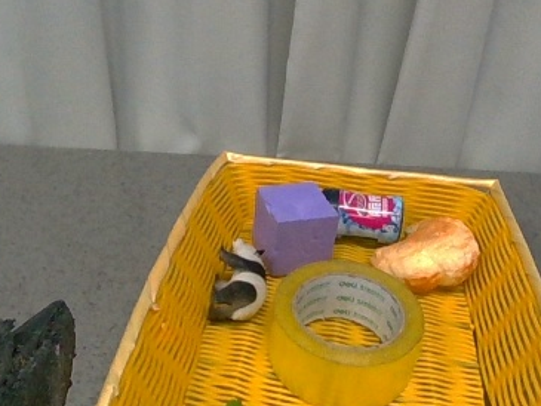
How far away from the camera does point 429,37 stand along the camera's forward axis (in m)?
0.639

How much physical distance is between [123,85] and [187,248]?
0.304 metres

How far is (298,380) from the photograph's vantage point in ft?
1.359

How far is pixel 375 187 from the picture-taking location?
599 millimetres

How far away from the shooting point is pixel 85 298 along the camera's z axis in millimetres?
507

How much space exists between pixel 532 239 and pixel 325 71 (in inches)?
11.26

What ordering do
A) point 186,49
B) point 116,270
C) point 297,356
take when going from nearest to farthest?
point 297,356 → point 116,270 → point 186,49

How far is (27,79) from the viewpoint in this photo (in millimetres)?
687

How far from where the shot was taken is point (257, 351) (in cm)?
45.8

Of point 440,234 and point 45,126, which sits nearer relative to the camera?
point 440,234

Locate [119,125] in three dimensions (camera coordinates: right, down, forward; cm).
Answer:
(-18.7, -9.6, 73.2)

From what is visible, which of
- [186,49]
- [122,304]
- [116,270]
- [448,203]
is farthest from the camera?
[186,49]

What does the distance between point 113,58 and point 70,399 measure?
411 millimetres

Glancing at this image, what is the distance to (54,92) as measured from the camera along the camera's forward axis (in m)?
0.694

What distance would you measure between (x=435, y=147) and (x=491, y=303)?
285 mm

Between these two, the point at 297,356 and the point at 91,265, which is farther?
the point at 91,265

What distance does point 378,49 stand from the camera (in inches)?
26.53

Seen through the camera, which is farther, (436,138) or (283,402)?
(436,138)

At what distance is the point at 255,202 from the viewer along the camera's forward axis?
54.8 centimetres

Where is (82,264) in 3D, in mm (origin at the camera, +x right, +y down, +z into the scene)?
(-175, 57, 545)

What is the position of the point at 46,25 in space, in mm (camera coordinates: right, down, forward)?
(-247, -196, 651)

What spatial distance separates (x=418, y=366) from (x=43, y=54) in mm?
521

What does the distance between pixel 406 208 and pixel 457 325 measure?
0.471 feet
